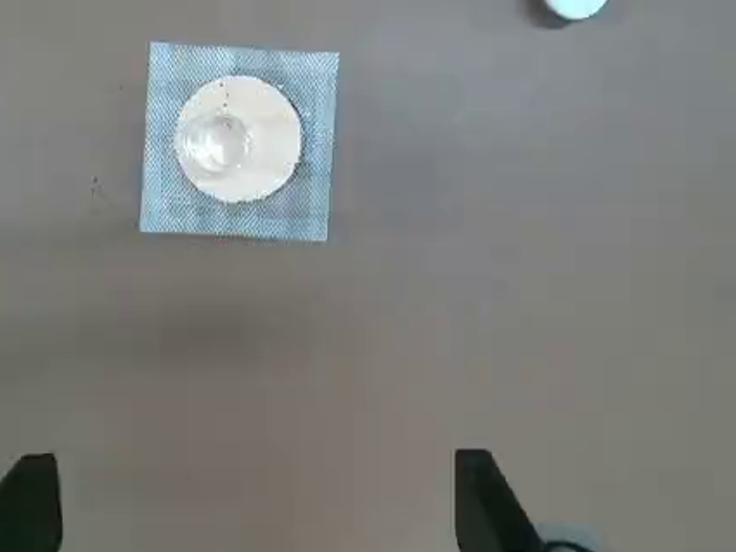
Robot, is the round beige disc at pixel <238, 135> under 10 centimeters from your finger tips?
nope
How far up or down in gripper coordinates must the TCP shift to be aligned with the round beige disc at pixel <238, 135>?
7.7 centimeters up
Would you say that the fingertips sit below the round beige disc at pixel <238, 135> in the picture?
yep
